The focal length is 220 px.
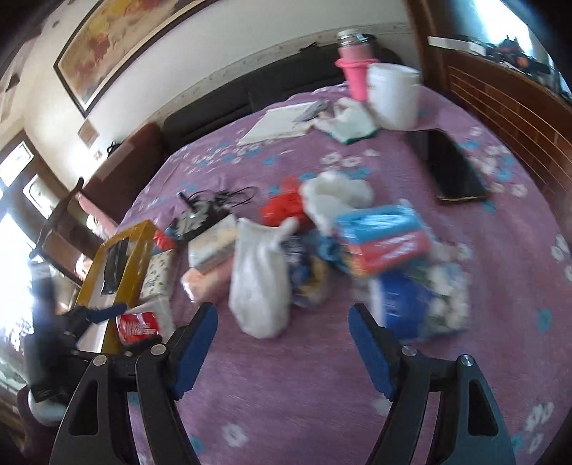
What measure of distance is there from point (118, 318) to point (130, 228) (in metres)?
0.230

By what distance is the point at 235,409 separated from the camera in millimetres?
151

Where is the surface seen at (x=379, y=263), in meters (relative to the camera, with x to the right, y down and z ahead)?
(0.068, 0.011, 0.144)

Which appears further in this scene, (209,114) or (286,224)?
(209,114)

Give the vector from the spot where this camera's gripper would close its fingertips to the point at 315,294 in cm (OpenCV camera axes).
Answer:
(2.7, 0.3, 5.1)

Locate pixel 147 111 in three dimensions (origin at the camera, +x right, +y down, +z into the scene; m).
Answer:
(-1.235, -1.247, 1.445)

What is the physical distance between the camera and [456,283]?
4.82 inches

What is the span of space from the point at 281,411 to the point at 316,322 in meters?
0.083

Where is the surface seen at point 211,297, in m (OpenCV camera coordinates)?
(-0.075, 0.053, 0.220)

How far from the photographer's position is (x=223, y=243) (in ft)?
0.718

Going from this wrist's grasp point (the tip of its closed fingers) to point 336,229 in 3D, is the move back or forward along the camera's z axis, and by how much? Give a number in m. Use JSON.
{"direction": "forward", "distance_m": 0.031}

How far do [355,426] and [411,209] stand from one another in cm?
18.6

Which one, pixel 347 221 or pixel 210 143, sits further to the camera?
pixel 210 143

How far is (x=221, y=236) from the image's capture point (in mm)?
228

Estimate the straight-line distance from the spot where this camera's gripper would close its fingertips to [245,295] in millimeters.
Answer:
69

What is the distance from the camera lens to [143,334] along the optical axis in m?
0.207

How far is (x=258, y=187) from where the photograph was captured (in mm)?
330

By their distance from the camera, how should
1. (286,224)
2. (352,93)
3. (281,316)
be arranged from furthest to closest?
(352,93), (286,224), (281,316)

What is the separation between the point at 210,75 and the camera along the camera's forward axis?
1.255 m

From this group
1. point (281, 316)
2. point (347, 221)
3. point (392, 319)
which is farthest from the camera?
point (281, 316)

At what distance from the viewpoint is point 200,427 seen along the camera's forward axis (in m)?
0.146

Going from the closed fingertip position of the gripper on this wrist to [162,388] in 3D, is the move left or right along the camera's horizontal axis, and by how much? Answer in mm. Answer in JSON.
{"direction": "left", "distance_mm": 39}

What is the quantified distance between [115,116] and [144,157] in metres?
0.828

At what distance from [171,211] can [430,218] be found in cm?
44.3

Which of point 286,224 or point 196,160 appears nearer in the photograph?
point 286,224

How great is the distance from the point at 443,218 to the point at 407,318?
0.126 meters

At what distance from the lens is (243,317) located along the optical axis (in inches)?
7.35
